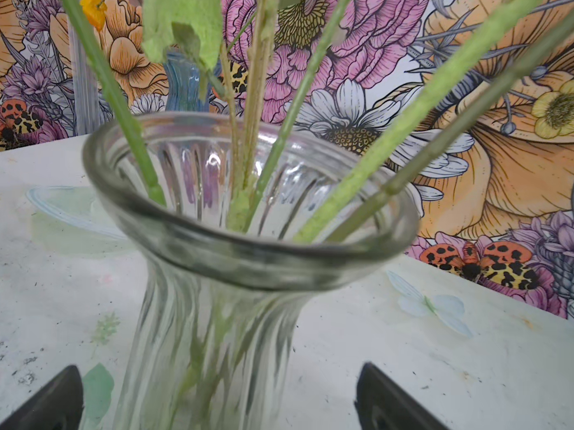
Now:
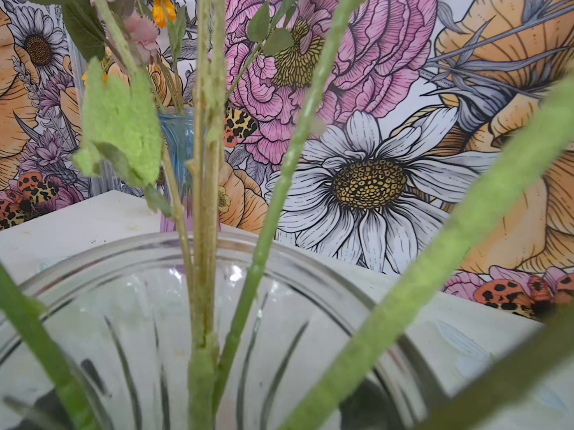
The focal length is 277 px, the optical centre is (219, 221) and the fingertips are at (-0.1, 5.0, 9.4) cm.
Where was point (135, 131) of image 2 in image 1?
[201, 25]
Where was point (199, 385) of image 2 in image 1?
[236, 218]
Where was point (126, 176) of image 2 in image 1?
[191, 58]
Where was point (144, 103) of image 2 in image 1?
[210, 3]
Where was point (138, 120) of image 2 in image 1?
[204, 17]
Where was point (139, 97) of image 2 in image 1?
out of view
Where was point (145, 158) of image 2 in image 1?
[207, 49]
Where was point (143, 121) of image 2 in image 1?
[208, 18]
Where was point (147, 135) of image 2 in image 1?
[210, 30]
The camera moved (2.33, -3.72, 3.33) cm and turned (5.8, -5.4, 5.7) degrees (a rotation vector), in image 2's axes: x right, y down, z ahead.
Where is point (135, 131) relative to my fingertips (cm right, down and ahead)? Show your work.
Same point in image 1: (201, 25)
Lens distortion: small
With the camera's turn undone = (201, 25) rotated by (-5.8, 5.4, -5.7) degrees = (211, 66)
Shift in x = 211 − 135 = 76 px
Pixels from centre = 211 − 219 = -8 px
Depth = (focal length × move right − pixels from centre × move ahead) / shift = (277 × 2.33 − (-8) × 3.33) / 76 = (645.41 − (-26.64)) / 76 = 672.05 / 76 = 8.8 cm
Right of the camera ≈ -2.7 cm
Down from the camera ≈ -2.7 cm
From the fingertips = (right, down, depth) − fingertips = (-2.7, -2.7, 8.8) − (-0.1, 5.0, 9.4) = (-2.6, -7.7, -0.6) cm
Is that point where the fingertips would close? no
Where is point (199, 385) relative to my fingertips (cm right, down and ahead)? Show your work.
Same point in image 1: (236, 218)
Lens distortion: small
With the camera's turn undone = (236, 218) rotated by (-5.8, 5.4, -5.7) degrees = (264, 243)
Shift in y = 243 − 385 = -142 px
Pixels from centre = 243 − 221 = 22 px
Depth = (focal length × move down − pixels from centre × move ahead) / shift = (277 × (-3.72) − 22 × 3.33) / (-142) = (-1030.44 − 73.26) / (-142) = -1103.7 / (-142) = 7.8 cm
Right of the camera ≈ -0.6 cm
Down from the camera ≈ 4.3 cm
From the fingertips = (right, down, depth) − fingertips = (-0.6, 4.3, 7.8) − (-0.1, 5.0, 9.4) = (-0.5, -0.7, -1.6) cm
Is that point where the fingertips would close? maybe
